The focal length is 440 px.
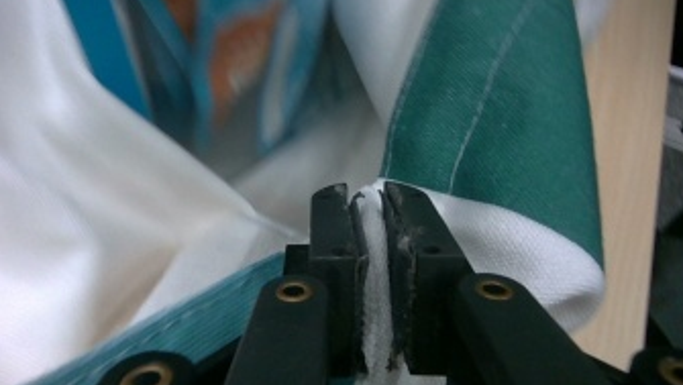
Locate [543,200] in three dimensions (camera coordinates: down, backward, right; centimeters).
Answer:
(0.2, -11.5, 5.2)

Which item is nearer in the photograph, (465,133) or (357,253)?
(357,253)

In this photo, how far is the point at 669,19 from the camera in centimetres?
31.3

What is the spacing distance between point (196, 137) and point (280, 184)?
51 millimetres

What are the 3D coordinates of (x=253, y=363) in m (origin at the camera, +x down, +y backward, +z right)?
(0.022, -0.057, -0.011)

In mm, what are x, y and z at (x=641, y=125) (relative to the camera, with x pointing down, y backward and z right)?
(-38, -253, 170)

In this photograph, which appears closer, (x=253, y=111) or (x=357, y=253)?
(x=357, y=253)

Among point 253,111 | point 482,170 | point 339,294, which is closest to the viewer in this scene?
point 339,294

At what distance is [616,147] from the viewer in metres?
0.24

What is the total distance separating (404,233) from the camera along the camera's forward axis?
85mm

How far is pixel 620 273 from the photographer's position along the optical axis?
0.649ft

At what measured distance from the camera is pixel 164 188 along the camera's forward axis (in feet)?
0.63

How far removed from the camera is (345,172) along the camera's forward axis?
0.22 metres

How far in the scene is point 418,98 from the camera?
14.3cm

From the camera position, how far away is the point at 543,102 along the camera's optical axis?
13.5 cm

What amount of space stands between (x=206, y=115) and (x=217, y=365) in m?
0.18

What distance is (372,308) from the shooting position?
88 mm

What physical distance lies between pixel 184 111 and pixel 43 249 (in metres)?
0.09

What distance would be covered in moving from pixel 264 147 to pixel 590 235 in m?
0.16

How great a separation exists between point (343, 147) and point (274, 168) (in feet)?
0.12

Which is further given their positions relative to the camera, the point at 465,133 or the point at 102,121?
the point at 102,121

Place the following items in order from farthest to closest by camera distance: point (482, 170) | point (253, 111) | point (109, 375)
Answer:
point (253, 111), point (482, 170), point (109, 375)

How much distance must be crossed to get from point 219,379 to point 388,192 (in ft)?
0.19
